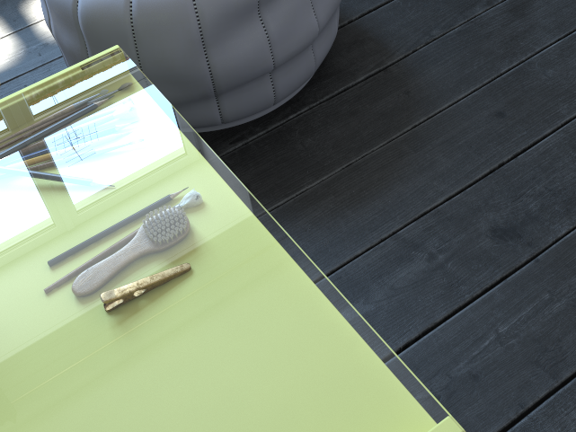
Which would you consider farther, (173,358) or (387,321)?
(173,358)

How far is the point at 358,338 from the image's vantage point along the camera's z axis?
10350mm

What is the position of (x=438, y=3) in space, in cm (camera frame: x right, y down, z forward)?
(34, -48, 174)

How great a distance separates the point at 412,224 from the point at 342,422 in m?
9.34

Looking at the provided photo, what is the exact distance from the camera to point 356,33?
1.71 m

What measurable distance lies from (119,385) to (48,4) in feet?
32.2

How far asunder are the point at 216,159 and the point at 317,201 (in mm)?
9159

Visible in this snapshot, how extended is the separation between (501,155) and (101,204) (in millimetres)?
9713

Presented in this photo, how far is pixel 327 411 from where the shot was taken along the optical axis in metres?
10.4

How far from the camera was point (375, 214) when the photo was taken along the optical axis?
4.52 feet

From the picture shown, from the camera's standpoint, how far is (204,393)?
1066 cm

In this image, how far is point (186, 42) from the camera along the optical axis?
4.35 feet

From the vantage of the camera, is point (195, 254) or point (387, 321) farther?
point (195, 254)

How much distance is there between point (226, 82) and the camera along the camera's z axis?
1.40 metres

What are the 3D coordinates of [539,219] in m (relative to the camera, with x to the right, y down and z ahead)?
(0.42, 0.00, 1.33)

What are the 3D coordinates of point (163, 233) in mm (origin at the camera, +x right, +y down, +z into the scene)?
(-1666, 232, 10728)

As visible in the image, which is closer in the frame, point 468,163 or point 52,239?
point 468,163

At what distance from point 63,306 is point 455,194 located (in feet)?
32.8

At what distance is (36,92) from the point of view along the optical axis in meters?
10.3

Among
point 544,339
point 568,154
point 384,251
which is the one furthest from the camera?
point 568,154

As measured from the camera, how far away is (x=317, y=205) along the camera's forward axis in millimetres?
1406

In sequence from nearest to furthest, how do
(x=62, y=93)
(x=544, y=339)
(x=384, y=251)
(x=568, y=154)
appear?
(x=544, y=339) → (x=384, y=251) → (x=568, y=154) → (x=62, y=93)

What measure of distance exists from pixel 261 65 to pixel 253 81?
6cm
